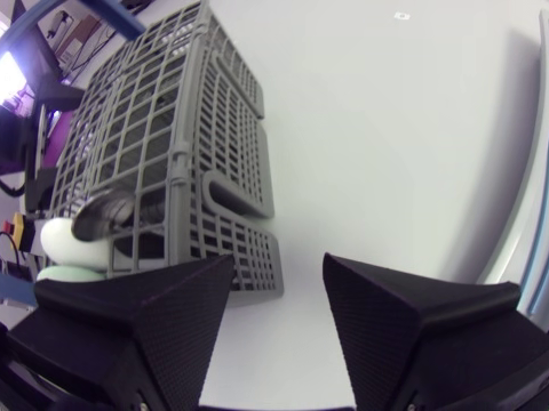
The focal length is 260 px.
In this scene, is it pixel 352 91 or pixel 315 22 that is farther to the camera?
pixel 315 22

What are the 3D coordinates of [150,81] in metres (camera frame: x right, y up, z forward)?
(-0.079, 0.077, 0.137)

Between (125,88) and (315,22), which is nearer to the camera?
(125,88)

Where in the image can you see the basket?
[173,148]

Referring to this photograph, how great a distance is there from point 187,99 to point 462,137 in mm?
202

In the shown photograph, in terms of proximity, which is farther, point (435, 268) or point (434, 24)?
point (434, 24)

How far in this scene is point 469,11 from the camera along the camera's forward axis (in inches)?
7.32

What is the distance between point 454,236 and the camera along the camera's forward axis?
151 mm

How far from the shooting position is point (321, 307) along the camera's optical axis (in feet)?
0.57

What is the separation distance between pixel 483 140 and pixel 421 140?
0.189 ft

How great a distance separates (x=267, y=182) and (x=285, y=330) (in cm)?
11.7

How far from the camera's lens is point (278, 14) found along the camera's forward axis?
29.6 centimetres

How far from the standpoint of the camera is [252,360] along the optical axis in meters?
0.18

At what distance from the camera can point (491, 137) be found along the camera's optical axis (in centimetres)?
15.4

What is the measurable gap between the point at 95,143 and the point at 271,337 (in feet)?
0.61

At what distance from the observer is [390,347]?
0.06m

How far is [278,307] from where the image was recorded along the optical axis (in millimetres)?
186

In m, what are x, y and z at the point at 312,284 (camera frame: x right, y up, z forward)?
(0.027, -0.058, 0.181)
